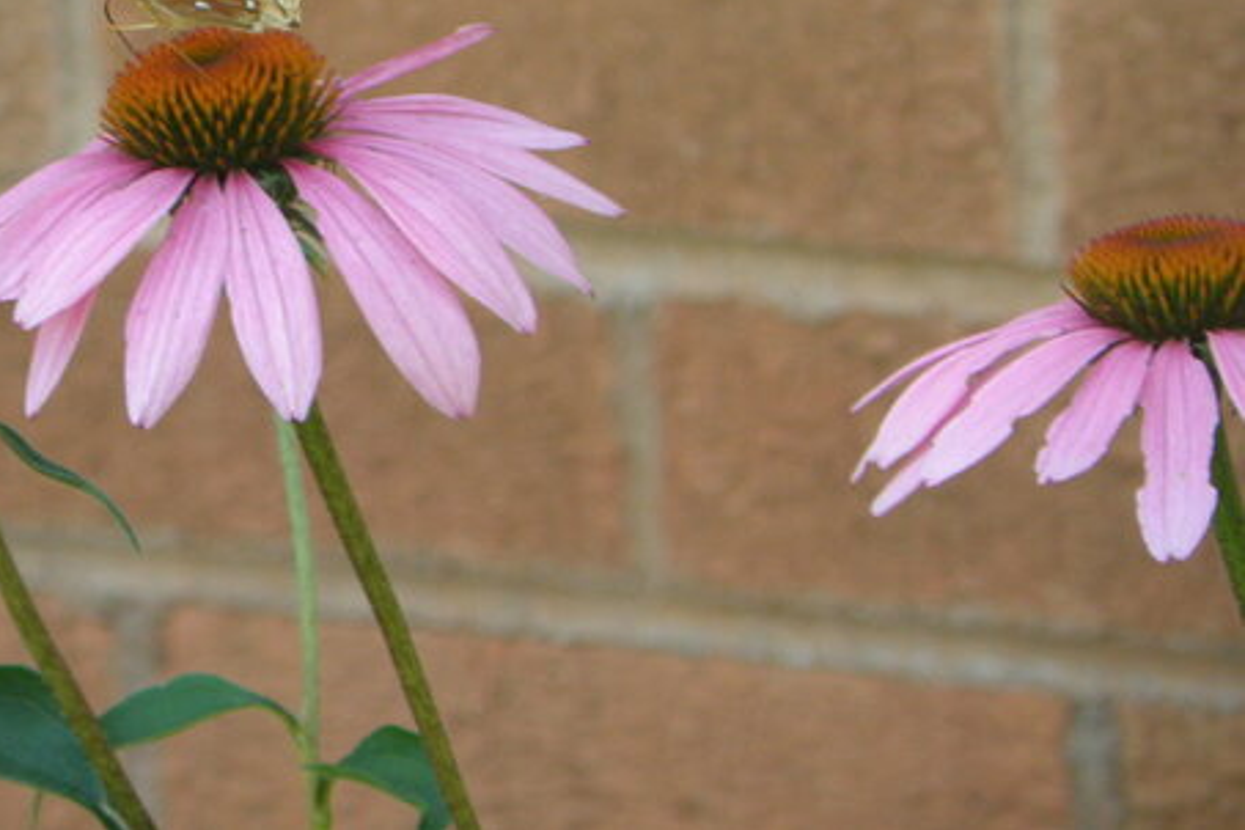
Of the red brick at (199, 446) and the pink coneflower at (270, 221), the more distant from the viewpoint is the red brick.
The distance from the camera to the drooping pink petal at (474, 196) is 55 centimetres.
